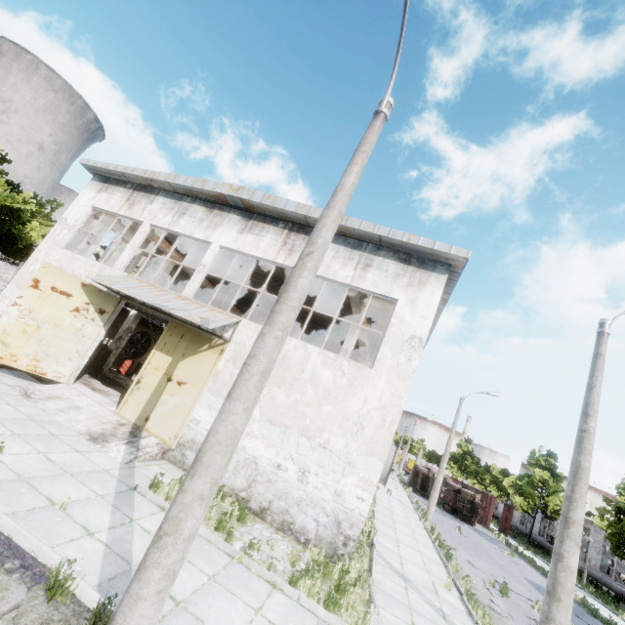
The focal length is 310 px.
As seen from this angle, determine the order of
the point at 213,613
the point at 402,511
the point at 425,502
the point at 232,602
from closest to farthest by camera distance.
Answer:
1. the point at 213,613
2. the point at 232,602
3. the point at 402,511
4. the point at 425,502

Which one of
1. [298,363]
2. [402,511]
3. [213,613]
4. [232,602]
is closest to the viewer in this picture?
[213,613]

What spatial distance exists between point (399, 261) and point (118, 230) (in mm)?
16865

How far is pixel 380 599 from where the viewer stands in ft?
25.5

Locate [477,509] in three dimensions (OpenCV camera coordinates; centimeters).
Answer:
(1523, 1821, 2892)

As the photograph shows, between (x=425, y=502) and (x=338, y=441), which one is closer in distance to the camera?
(x=338, y=441)

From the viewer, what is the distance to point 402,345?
10305 millimetres

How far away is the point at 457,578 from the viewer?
476 inches

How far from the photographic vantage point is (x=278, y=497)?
9.33 meters

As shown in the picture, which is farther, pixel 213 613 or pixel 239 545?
pixel 239 545

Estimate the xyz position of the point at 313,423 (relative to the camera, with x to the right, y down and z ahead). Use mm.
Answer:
(47, 3519, 9922)

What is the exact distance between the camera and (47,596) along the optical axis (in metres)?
3.97

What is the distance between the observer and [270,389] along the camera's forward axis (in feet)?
34.8

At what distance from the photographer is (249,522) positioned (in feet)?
28.3

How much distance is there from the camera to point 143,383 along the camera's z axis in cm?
1161

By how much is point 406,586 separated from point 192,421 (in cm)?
828

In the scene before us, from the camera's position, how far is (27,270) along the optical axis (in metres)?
15.1

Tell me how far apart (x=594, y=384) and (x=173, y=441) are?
12591 mm

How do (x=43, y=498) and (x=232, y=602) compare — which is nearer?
(x=232, y=602)

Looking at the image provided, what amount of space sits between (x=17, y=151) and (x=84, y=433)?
8494 cm

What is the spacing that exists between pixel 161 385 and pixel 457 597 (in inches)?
483

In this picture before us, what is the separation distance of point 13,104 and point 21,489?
91647 mm

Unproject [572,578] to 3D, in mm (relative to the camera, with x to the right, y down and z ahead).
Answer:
(5742, 5871, 6895)
